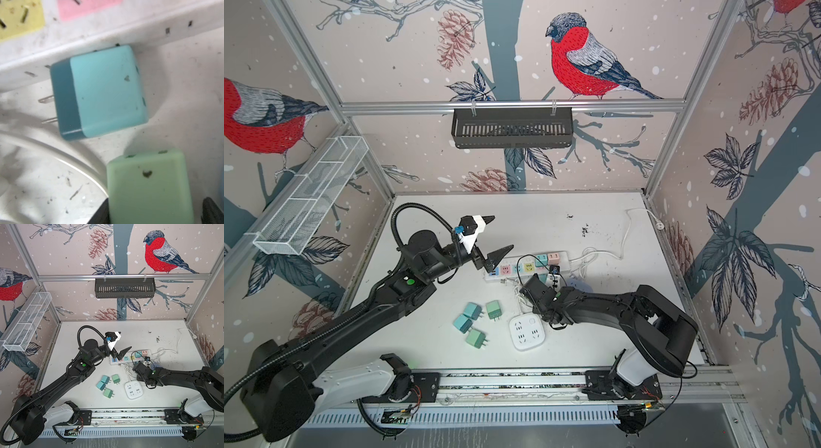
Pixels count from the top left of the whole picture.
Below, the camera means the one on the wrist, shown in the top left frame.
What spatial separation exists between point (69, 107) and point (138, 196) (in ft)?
0.17

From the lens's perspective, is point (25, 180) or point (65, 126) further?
point (25, 180)

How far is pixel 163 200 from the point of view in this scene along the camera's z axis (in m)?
0.07

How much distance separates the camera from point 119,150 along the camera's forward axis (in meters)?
0.11

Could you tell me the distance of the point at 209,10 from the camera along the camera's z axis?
2.86 inches

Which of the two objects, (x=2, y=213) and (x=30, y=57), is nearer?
(x=30, y=57)

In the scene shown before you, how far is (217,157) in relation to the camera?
0.09 meters

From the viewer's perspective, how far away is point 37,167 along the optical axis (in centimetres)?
12.7

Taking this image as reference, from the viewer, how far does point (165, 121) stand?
0.10 meters

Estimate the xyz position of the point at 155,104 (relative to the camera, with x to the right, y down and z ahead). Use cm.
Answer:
(2.8, -0.5, 10.2)

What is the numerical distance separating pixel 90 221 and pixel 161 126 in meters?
0.06

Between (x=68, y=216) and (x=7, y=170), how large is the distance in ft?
0.17

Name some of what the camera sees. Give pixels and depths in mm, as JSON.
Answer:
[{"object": "green plug", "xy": [148, 188], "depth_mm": 72}]

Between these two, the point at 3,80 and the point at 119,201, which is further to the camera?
the point at 3,80

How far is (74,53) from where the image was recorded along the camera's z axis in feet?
0.31

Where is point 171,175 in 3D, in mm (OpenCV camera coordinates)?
(26, 27, 69)

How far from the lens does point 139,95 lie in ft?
0.27
